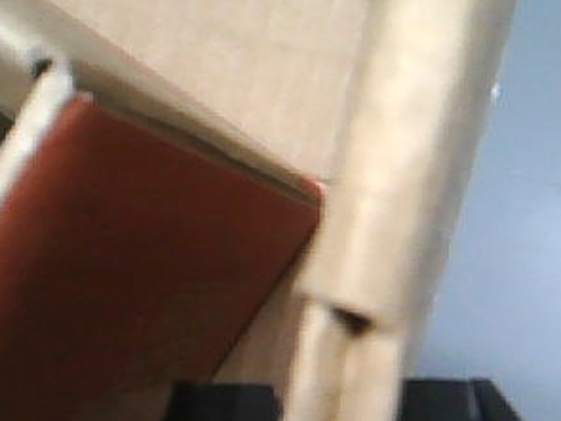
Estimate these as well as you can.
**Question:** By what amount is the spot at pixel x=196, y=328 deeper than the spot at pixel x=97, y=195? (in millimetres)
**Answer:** 55 mm

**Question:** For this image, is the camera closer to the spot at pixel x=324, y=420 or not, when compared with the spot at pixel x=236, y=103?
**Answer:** Yes

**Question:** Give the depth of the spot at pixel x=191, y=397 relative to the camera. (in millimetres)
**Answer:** 104 mm

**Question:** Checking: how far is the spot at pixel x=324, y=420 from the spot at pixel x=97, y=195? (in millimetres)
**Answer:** 45 mm

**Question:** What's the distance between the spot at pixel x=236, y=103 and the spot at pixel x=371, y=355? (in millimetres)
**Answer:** 165 mm

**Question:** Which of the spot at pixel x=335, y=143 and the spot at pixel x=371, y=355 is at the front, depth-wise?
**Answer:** The spot at pixel x=371, y=355

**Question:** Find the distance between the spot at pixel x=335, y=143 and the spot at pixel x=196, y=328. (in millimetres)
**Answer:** 71 mm

